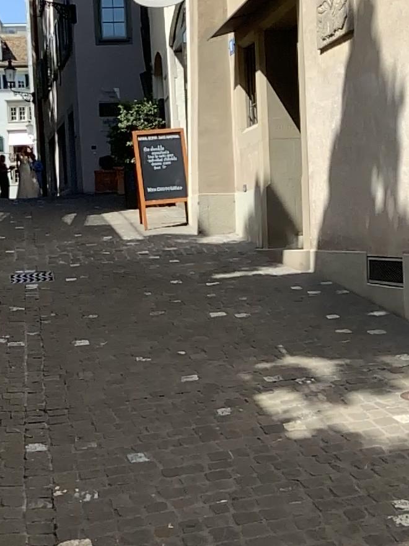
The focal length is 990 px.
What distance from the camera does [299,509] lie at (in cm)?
358

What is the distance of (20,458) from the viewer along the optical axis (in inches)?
165

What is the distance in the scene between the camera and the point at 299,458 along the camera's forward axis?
4.07 metres

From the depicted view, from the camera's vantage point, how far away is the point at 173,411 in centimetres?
475

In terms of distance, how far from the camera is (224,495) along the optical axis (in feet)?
12.3
